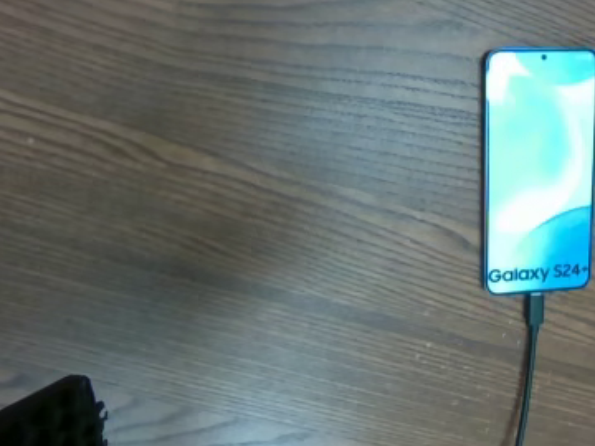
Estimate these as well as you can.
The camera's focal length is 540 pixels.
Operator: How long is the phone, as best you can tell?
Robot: 0.157 metres.
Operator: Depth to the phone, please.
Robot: 0.335 metres.
